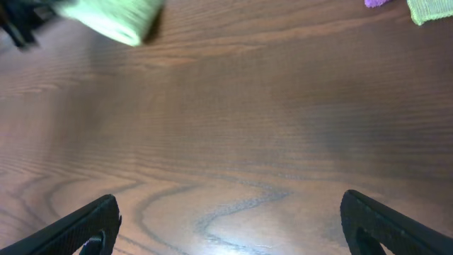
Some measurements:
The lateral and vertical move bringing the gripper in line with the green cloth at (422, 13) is nineteen centimetres to the right and eight centimetres up.
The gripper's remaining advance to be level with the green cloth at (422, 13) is eighteen centimetres.
